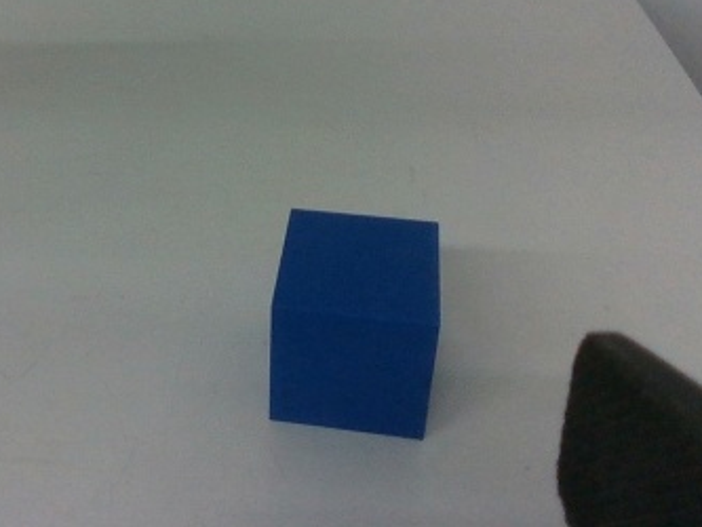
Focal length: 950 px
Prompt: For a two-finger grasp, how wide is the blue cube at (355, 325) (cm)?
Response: 4.9 centimetres

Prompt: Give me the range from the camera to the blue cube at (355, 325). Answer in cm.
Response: 27.8 centimetres

